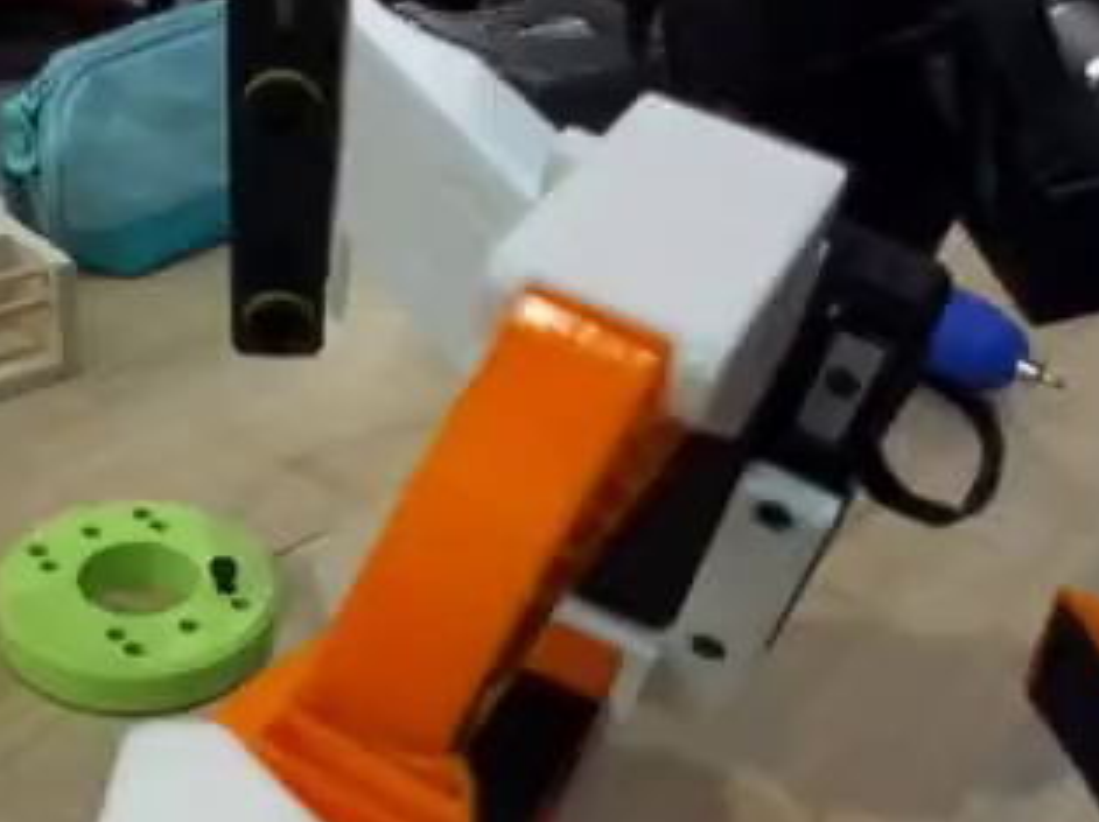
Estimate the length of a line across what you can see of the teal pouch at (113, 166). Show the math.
Real span: about 10.9 cm
Endpoints: (113, 33), (113, 274)
Span in the image = 274 - 33 = 241 px
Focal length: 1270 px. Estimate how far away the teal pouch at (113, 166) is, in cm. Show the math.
Depth = focal length * real span / span in the image = 1270 * 10.9 / 241 = 57.4 cm
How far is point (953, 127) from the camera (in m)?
0.270
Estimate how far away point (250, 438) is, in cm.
51.4
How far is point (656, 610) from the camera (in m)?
0.250
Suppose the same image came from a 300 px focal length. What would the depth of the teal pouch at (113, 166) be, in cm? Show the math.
Depth = focal length * real span / span in the image = 300 * 10.9 / 241 = 13.6 cm
